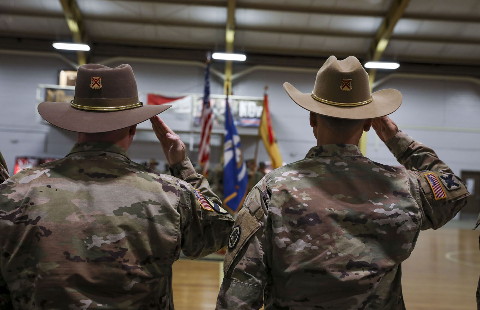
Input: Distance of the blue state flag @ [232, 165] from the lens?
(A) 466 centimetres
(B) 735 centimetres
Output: (A)
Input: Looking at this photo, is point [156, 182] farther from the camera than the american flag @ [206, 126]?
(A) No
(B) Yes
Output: (A)
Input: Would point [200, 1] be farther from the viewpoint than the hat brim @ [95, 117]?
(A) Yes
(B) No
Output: (A)
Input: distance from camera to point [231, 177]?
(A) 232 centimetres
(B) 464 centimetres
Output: (B)
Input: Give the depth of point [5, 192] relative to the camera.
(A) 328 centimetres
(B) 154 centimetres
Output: (B)
